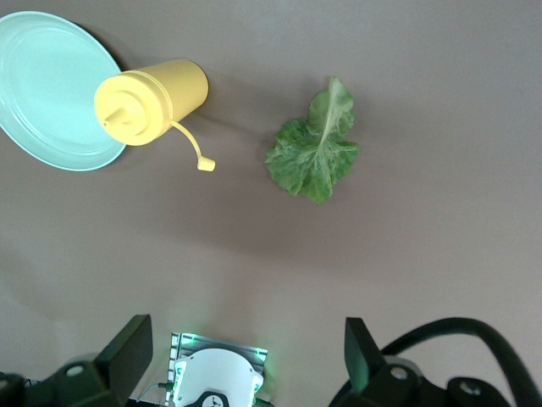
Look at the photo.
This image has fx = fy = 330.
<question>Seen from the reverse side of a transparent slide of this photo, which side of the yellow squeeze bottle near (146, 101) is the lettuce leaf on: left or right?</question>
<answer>left</answer>
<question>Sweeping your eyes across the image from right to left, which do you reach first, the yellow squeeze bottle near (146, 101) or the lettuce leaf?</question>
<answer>the lettuce leaf</answer>
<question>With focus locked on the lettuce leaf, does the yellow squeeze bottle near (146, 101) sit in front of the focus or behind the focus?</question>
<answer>in front of the focus</answer>
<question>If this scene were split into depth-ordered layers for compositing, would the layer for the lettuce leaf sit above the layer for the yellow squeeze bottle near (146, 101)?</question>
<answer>no</answer>
